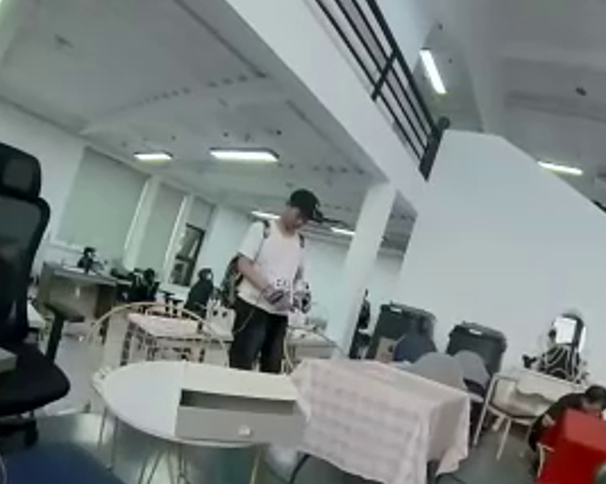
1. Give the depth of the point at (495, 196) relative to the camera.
390 centimetres
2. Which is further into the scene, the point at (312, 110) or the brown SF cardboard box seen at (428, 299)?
No brown SF cardboard box in view
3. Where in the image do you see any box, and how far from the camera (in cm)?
(234, 416), 60 centimetres
